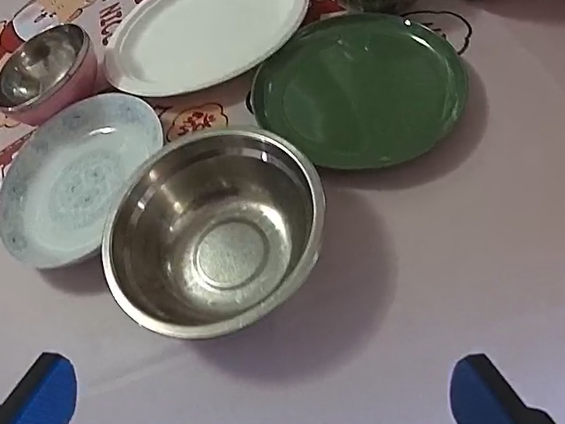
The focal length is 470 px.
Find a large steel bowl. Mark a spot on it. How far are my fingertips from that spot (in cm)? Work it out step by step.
Where the fingertips would meet: at (266, 352), depth ~ 12.9 cm
Large steel bowl: at (215, 236), depth ~ 35.5 cm
Ahead = object depth - fingertip depth = 35.5 - 12.9 = 22.6 cm
Right of the fingertips ~ -3.7 cm
Down from the fingertips ~ -2.6 cm
Straight-line distance = sqrt(ahead**2 + right**2 + down**2) = sqrt(22.6**2 + (-3.7)**2 + (-2.6)**2) = 23.0 cm
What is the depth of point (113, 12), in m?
0.564
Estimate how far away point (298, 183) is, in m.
0.312
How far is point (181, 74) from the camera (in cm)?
45.4
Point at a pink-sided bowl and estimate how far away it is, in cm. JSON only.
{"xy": [45, 73], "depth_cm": 46.2}
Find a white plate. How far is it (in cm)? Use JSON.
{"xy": [208, 30], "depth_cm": 48.0}
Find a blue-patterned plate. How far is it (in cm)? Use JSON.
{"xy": [80, 189], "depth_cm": 41.7}
